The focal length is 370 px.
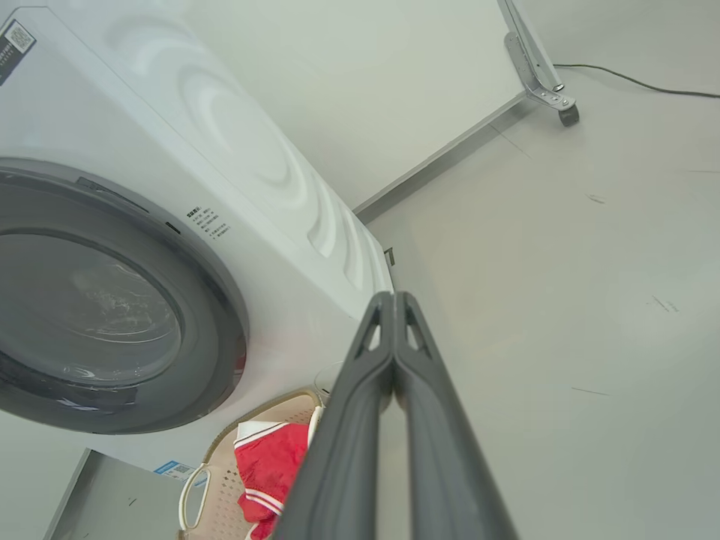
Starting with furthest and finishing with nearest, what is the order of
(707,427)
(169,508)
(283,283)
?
1. (169,508)
2. (283,283)
3. (707,427)

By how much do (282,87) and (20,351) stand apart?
2.446 ft

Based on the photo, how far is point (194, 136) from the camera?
1.604 ft

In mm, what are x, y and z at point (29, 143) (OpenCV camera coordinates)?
(-347, -133, 403)

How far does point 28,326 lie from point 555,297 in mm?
808

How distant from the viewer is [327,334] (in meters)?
0.579

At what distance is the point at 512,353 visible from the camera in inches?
22.07

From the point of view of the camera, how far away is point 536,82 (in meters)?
0.952

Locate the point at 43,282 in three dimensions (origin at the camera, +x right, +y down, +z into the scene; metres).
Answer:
(-0.436, 0.017, 0.519)

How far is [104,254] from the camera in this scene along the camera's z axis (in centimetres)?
47.3

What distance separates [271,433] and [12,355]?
40.2 centimetres

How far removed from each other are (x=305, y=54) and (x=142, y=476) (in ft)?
3.934

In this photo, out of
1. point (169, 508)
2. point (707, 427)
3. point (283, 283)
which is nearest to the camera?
point (707, 427)

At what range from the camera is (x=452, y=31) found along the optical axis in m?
0.877

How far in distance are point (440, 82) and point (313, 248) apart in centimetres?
61.4

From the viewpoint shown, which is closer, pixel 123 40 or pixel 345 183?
pixel 123 40

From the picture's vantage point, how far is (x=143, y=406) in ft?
1.929

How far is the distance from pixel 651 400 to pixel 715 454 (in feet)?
0.261

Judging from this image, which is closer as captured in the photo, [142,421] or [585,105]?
[142,421]

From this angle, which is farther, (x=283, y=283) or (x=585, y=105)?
(x=585, y=105)

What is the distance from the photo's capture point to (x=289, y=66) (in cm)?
90.2

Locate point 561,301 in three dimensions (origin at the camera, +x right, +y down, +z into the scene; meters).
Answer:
(0.321, 0.050, 0.567)

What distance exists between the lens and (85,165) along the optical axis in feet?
1.379
